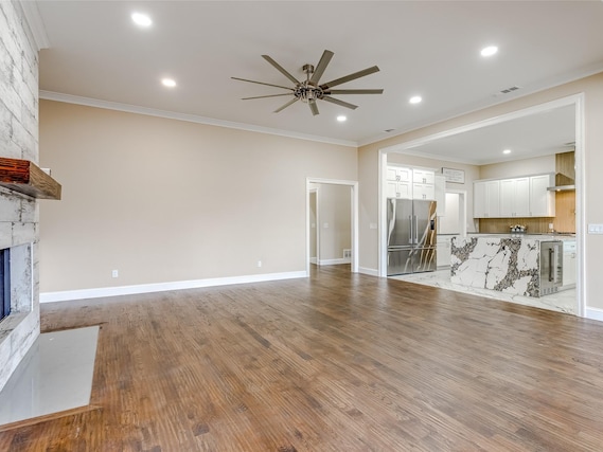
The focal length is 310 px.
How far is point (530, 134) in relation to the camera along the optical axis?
6.29 m

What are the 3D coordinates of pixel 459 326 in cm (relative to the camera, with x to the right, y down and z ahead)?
(183, 116, 358)

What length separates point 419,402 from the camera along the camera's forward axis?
6.79ft

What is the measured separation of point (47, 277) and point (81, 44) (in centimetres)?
333

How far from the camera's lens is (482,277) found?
5.61 metres

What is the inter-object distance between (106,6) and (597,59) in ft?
17.1

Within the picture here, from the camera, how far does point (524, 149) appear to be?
7552 millimetres

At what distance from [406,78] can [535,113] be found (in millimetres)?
1975

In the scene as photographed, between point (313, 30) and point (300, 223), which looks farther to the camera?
point (300, 223)

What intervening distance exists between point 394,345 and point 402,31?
314cm

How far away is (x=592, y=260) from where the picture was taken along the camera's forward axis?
374 cm

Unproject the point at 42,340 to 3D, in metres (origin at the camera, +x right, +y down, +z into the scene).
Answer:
(-2.64, 1.17, 3.31)

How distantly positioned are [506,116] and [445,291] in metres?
2.96

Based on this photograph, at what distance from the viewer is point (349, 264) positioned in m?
9.19

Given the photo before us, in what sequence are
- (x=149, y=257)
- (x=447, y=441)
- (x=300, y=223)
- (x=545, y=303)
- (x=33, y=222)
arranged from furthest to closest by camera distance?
(x=300, y=223) → (x=149, y=257) → (x=545, y=303) → (x=33, y=222) → (x=447, y=441)

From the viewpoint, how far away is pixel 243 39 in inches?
132

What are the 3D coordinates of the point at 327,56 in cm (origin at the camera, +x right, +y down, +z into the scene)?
(25, -158, 293)

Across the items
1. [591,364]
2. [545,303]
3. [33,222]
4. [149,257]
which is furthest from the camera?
[149,257]

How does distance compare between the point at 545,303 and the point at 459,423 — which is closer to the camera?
the point at 459,423

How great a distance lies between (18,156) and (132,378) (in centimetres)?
209

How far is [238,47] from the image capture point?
3.47m

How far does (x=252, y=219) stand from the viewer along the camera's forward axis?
636 centimetres

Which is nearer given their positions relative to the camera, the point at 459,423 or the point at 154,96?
the point at 459,423
